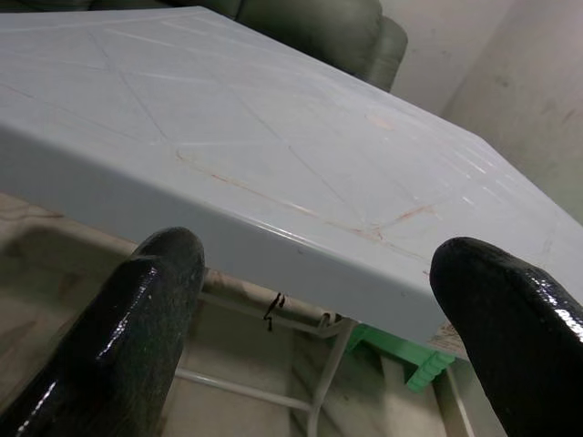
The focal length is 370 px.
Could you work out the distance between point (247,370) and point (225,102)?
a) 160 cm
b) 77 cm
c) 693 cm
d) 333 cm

b

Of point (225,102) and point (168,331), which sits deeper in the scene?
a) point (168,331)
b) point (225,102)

b

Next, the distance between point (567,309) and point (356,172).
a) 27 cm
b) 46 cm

a

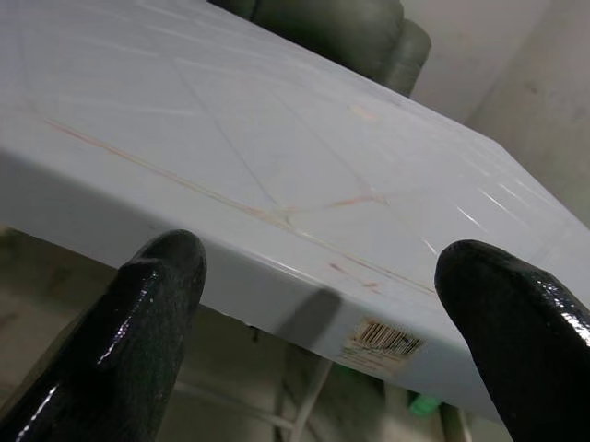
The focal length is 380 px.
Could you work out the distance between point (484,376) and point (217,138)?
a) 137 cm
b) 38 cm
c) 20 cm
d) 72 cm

c

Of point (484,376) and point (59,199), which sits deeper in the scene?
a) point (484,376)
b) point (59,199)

b

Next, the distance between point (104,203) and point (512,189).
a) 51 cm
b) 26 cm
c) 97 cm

a

